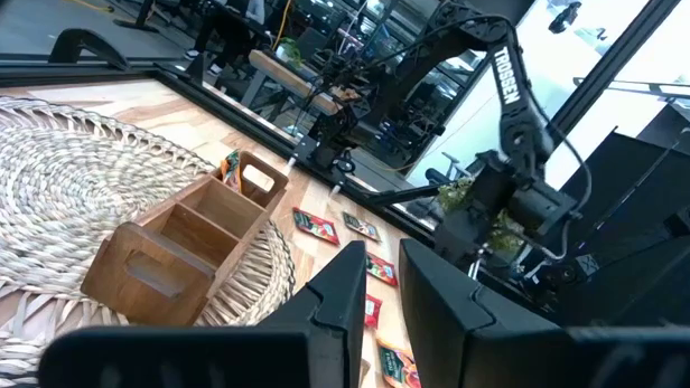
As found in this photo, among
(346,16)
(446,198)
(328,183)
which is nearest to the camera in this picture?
(446,198)

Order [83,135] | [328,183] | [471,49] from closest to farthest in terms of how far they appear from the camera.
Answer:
[83,135] < [471,49] < [328,183]

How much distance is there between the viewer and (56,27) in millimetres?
3129

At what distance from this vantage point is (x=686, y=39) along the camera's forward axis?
3.243 meters

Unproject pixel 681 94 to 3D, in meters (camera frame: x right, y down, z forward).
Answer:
(3.199, -0.948, 3.361)

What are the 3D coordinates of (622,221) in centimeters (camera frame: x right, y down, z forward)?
(190.6, 19.3, 243.6)

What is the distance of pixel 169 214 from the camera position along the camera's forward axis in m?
0.305

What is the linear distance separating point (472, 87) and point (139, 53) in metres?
3.796

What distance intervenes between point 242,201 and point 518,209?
0.355 metres

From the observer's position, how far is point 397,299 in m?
0.517

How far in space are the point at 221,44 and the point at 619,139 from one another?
4112mm

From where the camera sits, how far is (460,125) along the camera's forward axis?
483.8cm

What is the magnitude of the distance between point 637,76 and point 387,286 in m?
4.447

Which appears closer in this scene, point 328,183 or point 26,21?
point 328,183

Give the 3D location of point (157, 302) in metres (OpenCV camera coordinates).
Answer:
(-0.125, 0.072, 0.243)

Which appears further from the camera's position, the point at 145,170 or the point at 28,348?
the point at 145,170

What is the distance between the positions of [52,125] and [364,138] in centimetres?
49.4

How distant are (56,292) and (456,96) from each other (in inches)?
188.89

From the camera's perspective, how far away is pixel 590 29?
4.163 m

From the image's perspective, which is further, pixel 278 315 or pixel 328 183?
pixel 328 183

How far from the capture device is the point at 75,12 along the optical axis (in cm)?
365.9

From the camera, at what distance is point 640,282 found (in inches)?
78.49

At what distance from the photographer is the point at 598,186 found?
2.666 m
